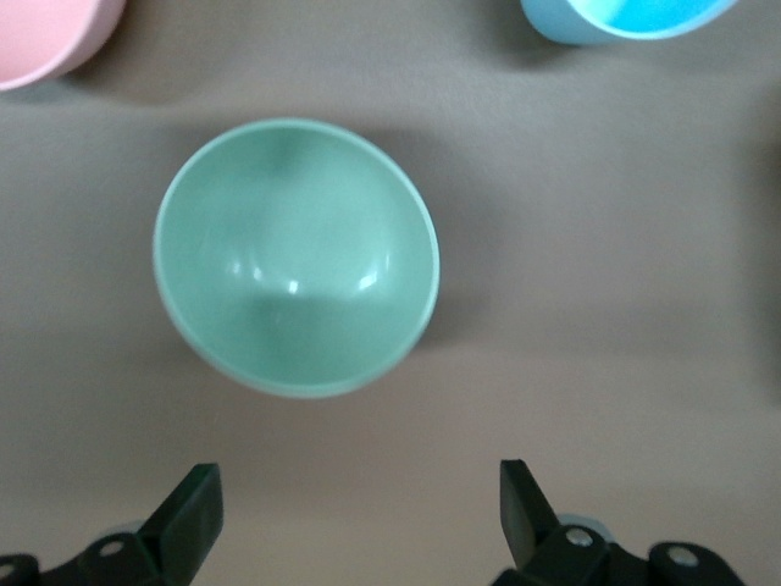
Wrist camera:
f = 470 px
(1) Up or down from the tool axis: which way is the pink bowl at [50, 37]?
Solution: Up
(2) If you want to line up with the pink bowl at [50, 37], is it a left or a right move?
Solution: Left!
